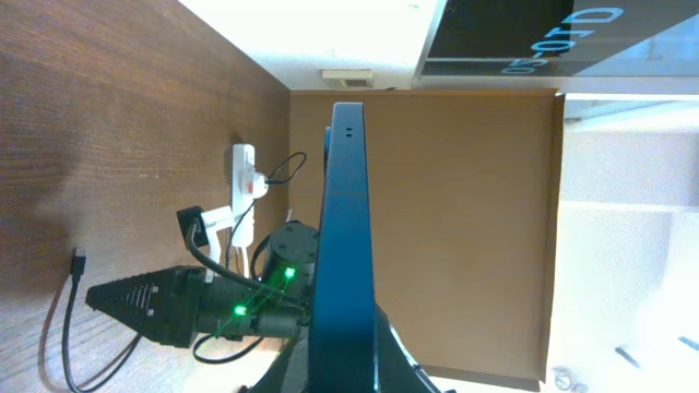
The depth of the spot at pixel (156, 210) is 0.474 m.
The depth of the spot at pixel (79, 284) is 0.356 m.
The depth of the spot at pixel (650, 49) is 0.774 m.
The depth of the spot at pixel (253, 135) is 0.804 m.
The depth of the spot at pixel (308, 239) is 0.342 m.
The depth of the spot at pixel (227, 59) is 0.660 m.
